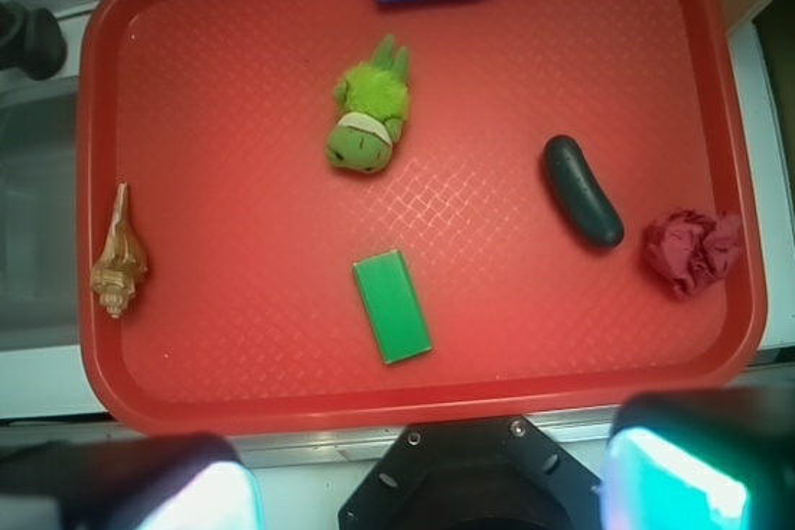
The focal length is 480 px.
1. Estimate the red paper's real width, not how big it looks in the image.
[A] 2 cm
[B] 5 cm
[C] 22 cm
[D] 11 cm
B
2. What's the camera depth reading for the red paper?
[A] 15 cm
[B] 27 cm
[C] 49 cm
B
